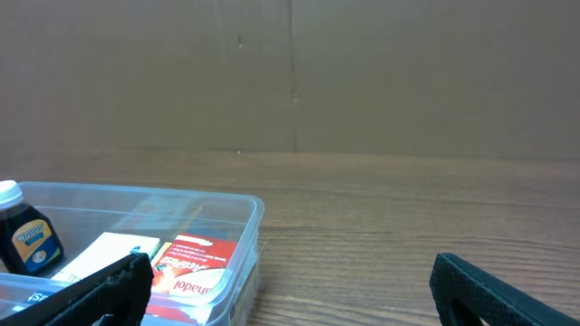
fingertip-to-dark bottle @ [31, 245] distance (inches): 14.9
